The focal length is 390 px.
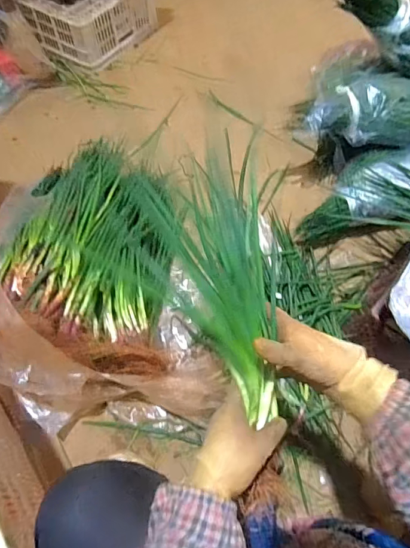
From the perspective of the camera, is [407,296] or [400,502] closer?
[400,502]

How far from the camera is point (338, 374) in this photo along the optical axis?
37.5cm

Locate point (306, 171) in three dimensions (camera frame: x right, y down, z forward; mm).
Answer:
(288, -295, 1112)

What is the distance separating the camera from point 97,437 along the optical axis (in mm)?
818

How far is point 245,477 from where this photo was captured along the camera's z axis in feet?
1.263

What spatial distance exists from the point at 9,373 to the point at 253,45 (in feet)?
4.661

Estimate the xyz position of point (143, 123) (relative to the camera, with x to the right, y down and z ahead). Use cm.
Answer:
(-19.8, -48.3, 121.9)

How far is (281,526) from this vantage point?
663mm

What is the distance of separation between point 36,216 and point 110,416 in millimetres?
434

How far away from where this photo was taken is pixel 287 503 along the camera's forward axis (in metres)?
0.758

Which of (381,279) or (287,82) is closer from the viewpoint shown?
(381,279)

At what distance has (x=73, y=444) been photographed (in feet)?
2.646

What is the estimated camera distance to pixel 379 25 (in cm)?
101.6

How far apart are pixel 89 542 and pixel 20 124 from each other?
1.209 metres

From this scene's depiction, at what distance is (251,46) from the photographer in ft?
4.807

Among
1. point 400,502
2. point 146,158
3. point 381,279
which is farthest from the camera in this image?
point 146,158

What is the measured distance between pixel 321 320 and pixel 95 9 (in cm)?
122.5

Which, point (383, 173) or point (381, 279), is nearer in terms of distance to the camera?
point (383, 173)

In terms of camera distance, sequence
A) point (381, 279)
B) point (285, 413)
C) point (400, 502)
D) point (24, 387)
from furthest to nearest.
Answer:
1. point (381, 279)
2. point (285, 413)
3. point (24, 387)
4. point (400, 502)

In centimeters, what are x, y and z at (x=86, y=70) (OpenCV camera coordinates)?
(-41.2, -70.8, 130.5)

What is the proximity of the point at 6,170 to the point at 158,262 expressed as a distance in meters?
0.681

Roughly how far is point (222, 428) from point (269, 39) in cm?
154.1

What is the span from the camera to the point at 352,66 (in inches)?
46.53
